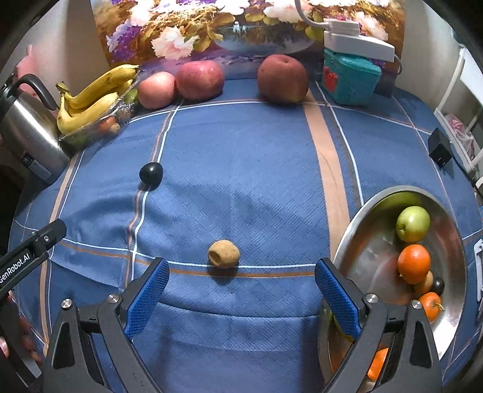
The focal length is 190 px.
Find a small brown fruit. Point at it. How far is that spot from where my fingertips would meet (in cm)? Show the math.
Where the fingertips would meet: at (242, 258), depth ≈ 12.9 cm
Small brown fruit: at (224, 253), depth ≈ 14.3 cm
Forward = object depth − fingertip depth = 14.3 − 12.9 = 1.4 cm
Right of the fingertips ≈ -1.4 cm
Down from the fingertips ≈ -0.1 cm
Total distance = √(forward² + right² + down²) = √(1.4² + (-1.4)² + (-0.1)²) = 2.0 cm
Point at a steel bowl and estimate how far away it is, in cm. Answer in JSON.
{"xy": [359, 241], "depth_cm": 14.2}
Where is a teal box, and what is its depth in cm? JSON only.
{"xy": [348, 76], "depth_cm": 18.4}
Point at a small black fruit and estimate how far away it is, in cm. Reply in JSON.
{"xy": [150, 173], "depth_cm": 18.8}
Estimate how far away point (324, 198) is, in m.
0.169
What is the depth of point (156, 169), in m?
0.192
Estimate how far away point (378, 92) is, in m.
0.249
